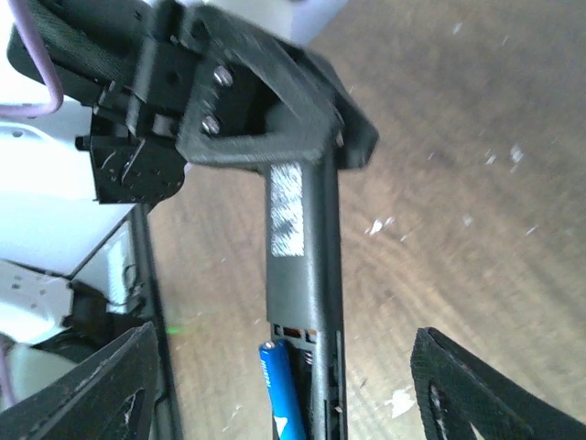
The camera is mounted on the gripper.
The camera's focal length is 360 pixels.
Query: Which is further into the scene, the point at column 212, row 369 or the point at column 397, row 237?
Result: The point at column 212, row 369
Query: Which is further into the scene, the point at column 95, row 422 or the point at column 156, row 384?
Result: The point at column 156, row 384
Query: Which is further into the scene, the point at column 103, row 16 or the point at column 16, row 177?
Result: The point at column 16, row 177
Query: The point at column 493, row 291 is how far from the camera?
Result: 11.0 inches
Query: Compute the norm of the vector from the point at column 397, row 237 to the point at column 103, row 16.
Result: 11.3 inches
